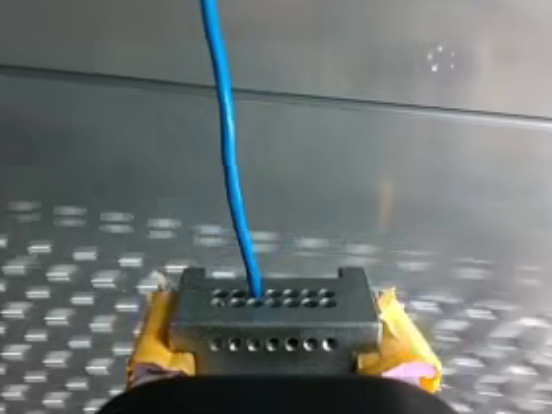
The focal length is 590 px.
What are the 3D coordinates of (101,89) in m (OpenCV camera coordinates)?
(-0.067, -0.045, 0.227)

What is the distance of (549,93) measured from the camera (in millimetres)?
204

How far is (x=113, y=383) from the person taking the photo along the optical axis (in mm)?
254

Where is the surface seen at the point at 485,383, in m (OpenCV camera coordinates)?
(0.081, 0.068, 0.231)

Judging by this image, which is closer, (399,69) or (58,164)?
(399,69)

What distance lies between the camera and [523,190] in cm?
21.2

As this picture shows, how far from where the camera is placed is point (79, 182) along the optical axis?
237 mm

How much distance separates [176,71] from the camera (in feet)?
0.73

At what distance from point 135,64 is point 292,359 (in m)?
0.15

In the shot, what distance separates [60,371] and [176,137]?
0.388 ft

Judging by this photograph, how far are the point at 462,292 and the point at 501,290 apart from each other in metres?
0.01

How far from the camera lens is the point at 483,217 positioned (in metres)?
0.22

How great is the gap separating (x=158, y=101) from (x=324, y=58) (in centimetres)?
6.4

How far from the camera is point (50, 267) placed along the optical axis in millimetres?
247

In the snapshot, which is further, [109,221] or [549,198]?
[109,221]

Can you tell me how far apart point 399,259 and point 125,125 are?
11.7 cm

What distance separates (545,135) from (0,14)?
203mm

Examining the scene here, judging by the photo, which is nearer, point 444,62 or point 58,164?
point 444,62

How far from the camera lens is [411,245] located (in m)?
0.22

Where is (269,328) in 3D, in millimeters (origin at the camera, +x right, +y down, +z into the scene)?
(-1, 23, 112)

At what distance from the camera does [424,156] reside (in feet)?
0.70
